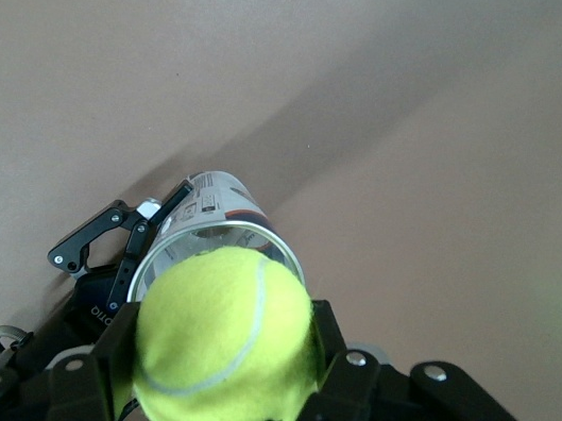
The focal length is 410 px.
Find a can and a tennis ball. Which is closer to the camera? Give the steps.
Can: at (210, 219), depth ≈ 19.2 cm
Tennis ball: at (223, 334), depth ≈ 11.9 cm
Depths: 11.9 < 19.2
Closer to the camera: tennis ball
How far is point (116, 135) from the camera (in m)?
0.350
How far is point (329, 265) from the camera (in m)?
0.402
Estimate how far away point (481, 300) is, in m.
0.437
